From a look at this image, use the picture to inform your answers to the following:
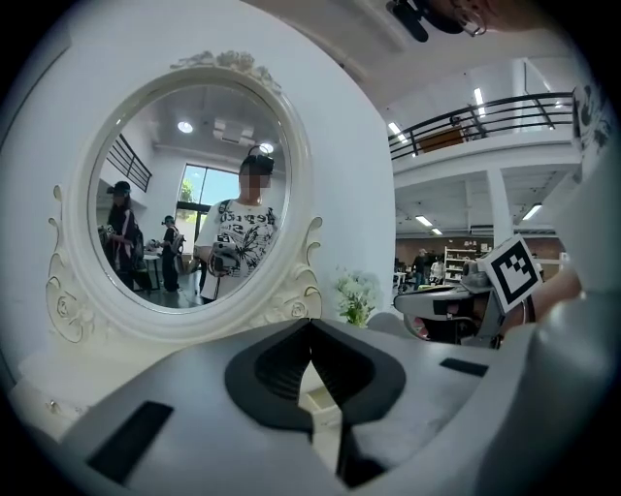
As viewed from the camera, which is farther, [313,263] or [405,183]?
[405,183]

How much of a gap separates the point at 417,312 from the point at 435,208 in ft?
14.599

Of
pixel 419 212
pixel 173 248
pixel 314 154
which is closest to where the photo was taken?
pixel 173 248

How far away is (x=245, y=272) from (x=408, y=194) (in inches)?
135.59

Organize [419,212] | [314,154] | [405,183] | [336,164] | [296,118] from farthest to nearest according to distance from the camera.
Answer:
[419,212], [405,183], [336,164], [314,154], [296,118]

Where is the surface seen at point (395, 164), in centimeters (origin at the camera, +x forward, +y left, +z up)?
(238.2, -165.4, 162.7)

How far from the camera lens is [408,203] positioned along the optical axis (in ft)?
10.453

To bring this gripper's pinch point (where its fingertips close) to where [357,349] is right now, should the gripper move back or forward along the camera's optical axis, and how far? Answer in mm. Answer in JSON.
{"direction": "back", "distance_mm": 46}

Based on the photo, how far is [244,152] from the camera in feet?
0.949

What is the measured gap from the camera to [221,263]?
26.7cm

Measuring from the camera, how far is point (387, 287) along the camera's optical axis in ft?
2.283

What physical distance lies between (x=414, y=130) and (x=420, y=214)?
2.346m

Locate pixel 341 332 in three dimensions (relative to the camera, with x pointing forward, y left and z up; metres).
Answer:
(0.083, -0.019, -0.053)

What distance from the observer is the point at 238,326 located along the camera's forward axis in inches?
10.05

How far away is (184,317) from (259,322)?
5.85 inches

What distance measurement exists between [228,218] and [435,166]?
301.2cm

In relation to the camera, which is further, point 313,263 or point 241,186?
point 313,263

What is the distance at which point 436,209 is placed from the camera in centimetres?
315.8

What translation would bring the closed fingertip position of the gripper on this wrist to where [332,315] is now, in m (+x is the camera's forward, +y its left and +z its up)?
(0.279, -0.055, -0.138)

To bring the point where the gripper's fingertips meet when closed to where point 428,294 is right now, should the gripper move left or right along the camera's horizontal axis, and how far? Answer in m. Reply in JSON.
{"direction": "right", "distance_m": 0.145}

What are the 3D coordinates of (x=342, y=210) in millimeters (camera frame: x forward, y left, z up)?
(454, -102, 119)

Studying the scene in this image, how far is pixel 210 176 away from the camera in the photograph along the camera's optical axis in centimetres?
25.8

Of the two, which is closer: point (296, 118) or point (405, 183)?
point (296, 118)

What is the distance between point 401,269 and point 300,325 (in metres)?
5.582

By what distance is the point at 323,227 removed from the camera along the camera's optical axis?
1.333ft

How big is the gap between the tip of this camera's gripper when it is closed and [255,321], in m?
0.234

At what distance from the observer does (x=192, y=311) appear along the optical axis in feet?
0.732
